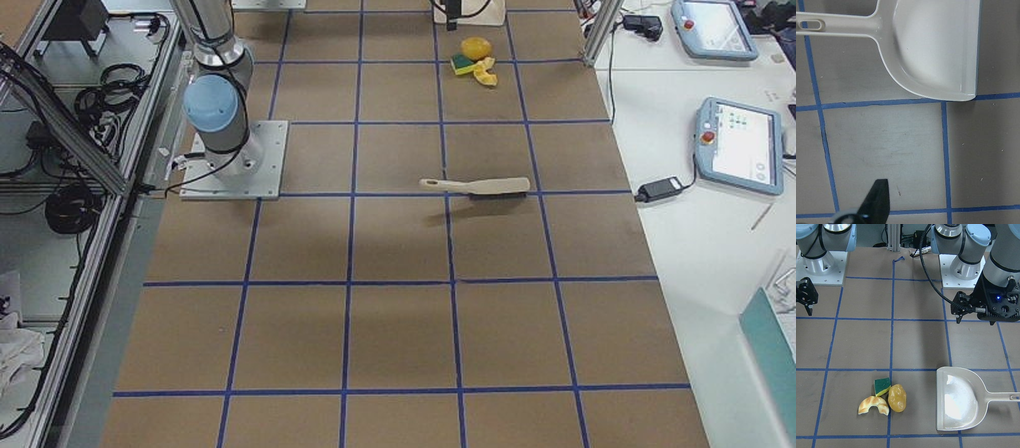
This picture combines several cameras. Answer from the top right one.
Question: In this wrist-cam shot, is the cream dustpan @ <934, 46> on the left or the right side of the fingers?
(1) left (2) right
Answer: 1

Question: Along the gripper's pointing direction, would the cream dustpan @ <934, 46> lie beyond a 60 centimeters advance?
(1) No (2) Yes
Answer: 1

